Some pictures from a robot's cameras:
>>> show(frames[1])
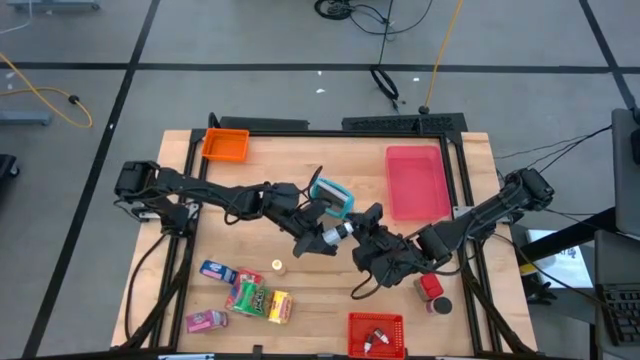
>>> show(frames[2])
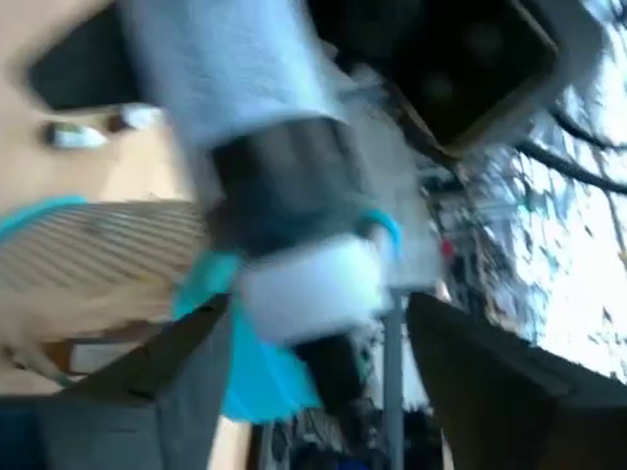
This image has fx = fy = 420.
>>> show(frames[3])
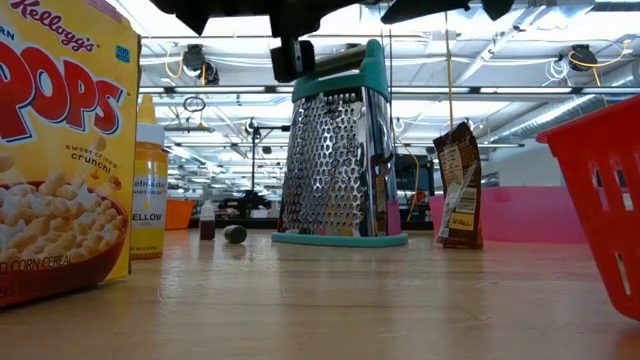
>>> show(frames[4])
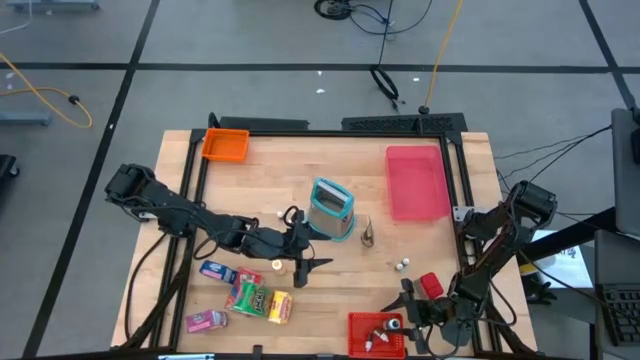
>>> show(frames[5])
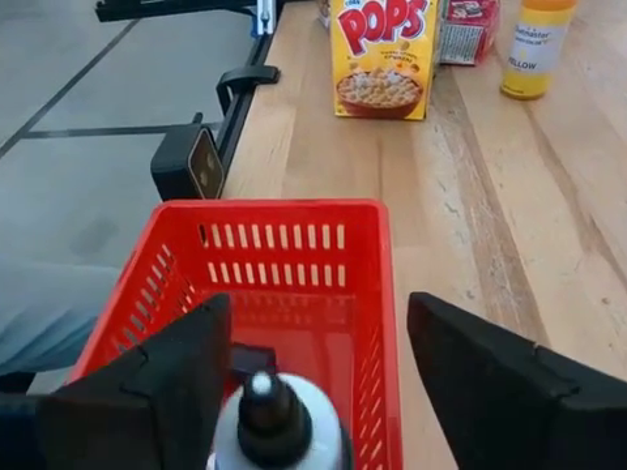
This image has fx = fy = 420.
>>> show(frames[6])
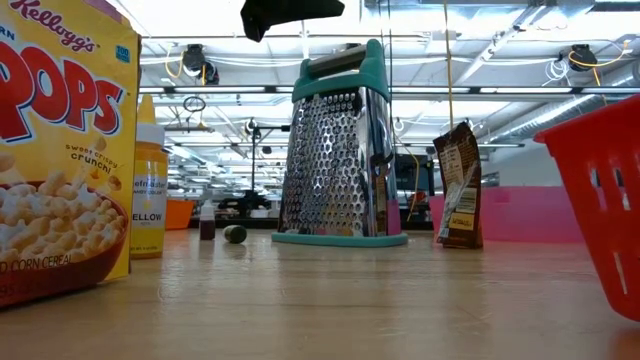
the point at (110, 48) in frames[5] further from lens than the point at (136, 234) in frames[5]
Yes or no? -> Yes
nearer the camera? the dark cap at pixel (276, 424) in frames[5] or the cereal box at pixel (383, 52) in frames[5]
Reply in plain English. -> the dark cap
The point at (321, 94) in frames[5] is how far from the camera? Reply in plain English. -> I'd say 15.3 inches.
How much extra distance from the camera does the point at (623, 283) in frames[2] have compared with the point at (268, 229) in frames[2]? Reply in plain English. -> Close to 119.2 inches.
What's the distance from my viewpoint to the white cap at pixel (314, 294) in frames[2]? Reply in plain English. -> About 2.9 inches from the camera.
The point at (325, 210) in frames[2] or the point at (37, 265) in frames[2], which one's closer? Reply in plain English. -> The point at (325, 210) in frames[2] is closest.
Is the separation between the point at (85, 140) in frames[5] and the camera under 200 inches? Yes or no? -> Yes
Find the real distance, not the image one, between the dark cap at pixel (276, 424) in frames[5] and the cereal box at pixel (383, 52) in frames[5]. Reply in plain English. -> That's roughly 11.5 inches.
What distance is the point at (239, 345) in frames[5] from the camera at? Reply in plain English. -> The camera is 7.5 inches from the point at (239, 345) in frames[5].
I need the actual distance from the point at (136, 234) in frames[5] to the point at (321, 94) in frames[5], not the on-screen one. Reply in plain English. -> Estimated: 49.2 inches.
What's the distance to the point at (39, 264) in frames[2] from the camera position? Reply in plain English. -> The depth is 8.3 inches.
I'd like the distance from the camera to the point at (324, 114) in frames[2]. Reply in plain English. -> Roughly 3.1 inches from the viewpoint.
